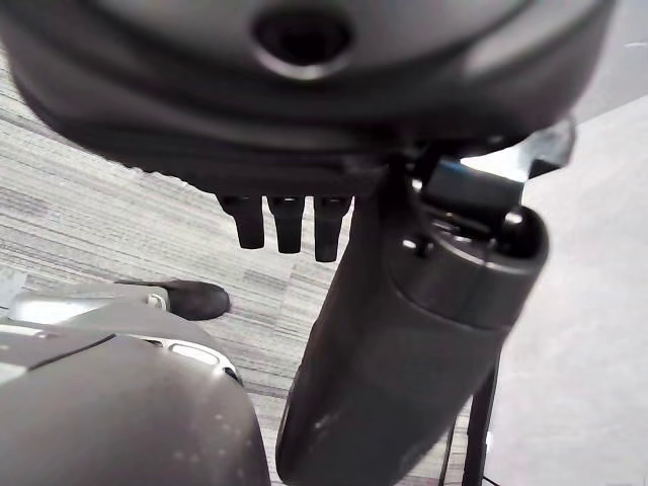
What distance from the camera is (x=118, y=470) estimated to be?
6.9cm

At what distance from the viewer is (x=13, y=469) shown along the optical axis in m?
0.061

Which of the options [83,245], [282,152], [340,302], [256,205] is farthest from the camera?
[83,245]

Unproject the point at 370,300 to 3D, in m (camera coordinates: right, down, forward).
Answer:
(0.009, 0.009, 0.061)

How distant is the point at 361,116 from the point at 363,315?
37 mm

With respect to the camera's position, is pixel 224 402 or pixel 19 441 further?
pixel 224 402

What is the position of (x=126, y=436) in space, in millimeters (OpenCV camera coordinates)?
(-51, 46, 77)

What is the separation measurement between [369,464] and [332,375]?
0.029 m

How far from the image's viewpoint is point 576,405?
0.611 meters

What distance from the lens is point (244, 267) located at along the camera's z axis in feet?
2.019

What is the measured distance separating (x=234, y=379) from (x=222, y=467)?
0.047 meters

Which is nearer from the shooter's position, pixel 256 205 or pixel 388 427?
pixel 388 427

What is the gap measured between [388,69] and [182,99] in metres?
0.029

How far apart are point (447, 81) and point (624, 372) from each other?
2.596 feet

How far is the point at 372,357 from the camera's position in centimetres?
6.3

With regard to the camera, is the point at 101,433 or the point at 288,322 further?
the point at 288,322

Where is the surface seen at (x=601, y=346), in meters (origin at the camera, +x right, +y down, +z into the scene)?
(0.556, 0.182, 0.605)

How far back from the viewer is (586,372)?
61.4 centimetres

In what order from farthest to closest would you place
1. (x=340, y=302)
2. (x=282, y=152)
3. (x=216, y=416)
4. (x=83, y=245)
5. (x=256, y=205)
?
1. (x=83, y=245)
2. (x=256, y=205)
3. (x=216, y=416)
4. (x=340, y=302)
5. (x=282, y=152)

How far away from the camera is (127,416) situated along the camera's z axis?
83 mm

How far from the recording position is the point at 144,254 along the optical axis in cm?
55.0

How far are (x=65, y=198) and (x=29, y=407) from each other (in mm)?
594

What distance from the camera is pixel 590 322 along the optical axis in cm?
63.4
